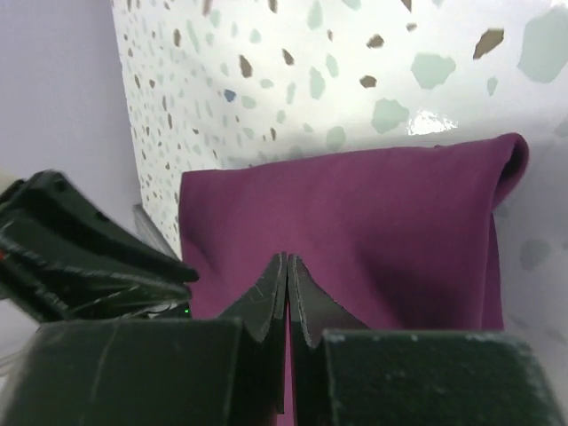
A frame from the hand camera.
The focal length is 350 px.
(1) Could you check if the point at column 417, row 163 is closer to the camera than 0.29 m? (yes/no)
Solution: yes
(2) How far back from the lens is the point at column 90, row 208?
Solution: around 0.24 m
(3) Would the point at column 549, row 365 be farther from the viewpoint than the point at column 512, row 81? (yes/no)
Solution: yes
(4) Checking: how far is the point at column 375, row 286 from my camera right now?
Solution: around 0.16 m
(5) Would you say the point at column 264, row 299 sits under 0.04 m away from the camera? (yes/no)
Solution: no
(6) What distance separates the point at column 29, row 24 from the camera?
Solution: around 0.48 m
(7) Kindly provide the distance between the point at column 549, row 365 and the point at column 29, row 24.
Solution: around 0.67 m
